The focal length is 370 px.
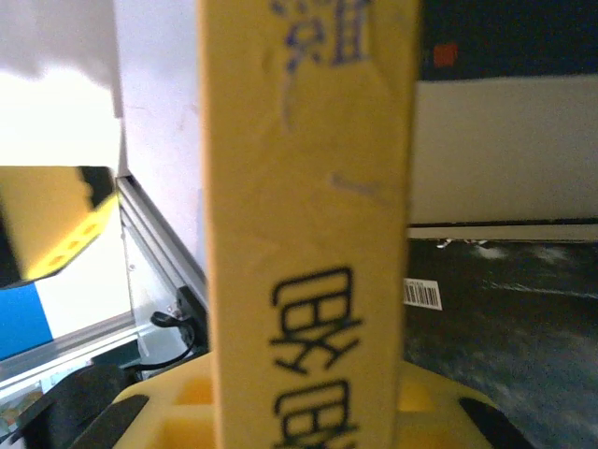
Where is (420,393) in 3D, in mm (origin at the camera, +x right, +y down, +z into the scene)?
(22, 31, 66)

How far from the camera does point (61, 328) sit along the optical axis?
58.4 centimetres

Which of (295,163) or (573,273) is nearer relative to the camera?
(295,163)

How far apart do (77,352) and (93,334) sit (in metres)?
0.04

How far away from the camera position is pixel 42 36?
37.3cm

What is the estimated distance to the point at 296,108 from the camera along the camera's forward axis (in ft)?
0.13

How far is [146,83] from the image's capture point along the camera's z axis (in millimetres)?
338

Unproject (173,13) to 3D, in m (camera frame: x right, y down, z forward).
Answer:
(-0.090, -0.153, 0.264)

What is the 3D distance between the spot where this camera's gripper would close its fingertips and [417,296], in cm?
5.8

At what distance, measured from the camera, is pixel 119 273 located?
1.965ft

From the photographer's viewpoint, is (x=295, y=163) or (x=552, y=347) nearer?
(x=295, y=163)

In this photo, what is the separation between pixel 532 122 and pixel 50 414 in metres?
0.34

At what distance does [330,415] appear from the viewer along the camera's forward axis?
4.9 cm

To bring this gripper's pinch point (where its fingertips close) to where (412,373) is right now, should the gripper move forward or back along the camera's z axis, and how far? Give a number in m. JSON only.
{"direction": "back", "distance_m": 0.023}

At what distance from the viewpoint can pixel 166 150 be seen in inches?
13.21

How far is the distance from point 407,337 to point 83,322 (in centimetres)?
62.2

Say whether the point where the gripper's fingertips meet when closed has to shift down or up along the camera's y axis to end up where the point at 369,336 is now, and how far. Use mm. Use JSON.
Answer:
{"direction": "up", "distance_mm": 19}

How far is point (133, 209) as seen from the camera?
482mm

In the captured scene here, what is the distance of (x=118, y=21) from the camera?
356mm

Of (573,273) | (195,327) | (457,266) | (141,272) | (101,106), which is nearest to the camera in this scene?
(573,273)

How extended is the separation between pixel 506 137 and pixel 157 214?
386 mm

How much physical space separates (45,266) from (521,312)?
0.20m

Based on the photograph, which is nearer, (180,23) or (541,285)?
(541,285)

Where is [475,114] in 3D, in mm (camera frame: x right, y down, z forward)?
(57, -35, 116)

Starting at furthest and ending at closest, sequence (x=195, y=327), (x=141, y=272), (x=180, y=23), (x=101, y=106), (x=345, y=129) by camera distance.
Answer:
1. (x=141, y=272)
2. (x=101, y=106)
3. (x=195, y=327)
4. (x=180, y=23)
5. (x=345, y=129)

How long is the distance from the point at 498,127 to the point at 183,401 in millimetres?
112

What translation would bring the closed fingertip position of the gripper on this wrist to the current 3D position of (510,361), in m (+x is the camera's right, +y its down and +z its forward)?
(0.064, 0.008, 0.018)
